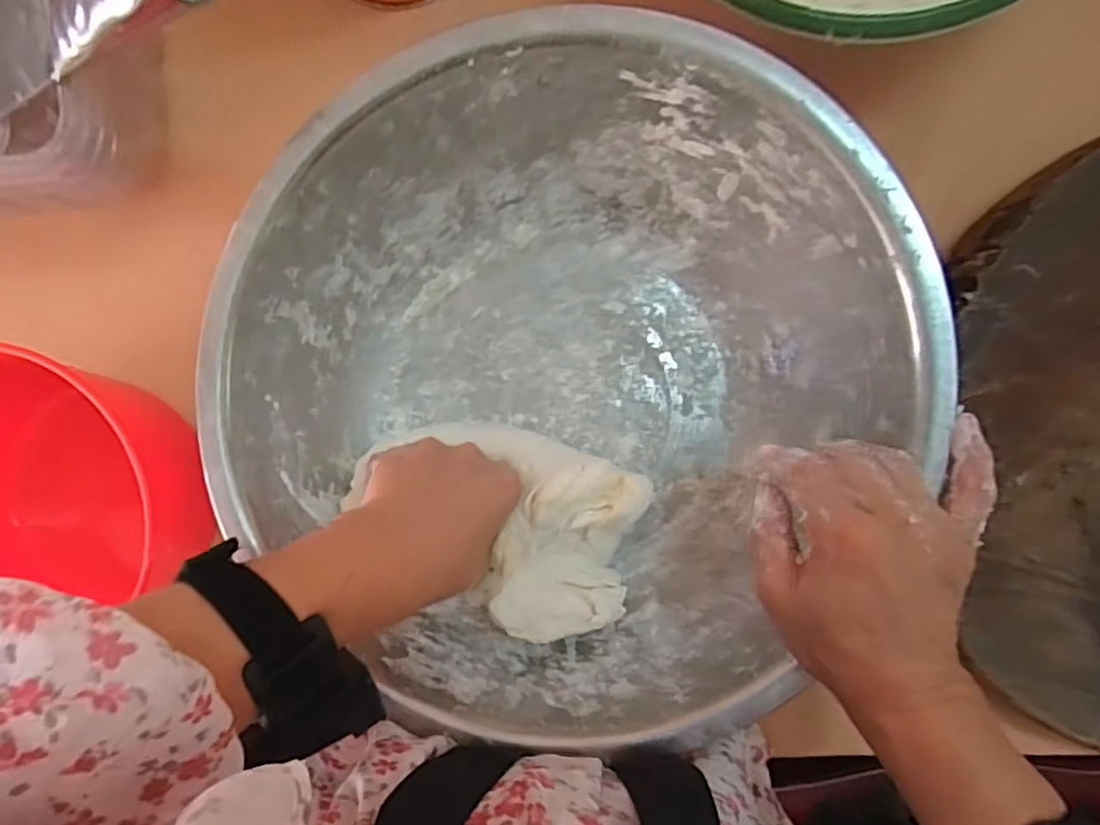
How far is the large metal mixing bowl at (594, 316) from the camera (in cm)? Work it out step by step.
Opposite edges: (197, 377), (958, 377)
Physical size ≈ 41.2 cm
Size in pixels = 958 - 197 = 761 px
Focal length ≈ 670 px
Depth = focal length * physical size / size in pixels = 670 * 41.2 / 761 = 36.3 cm
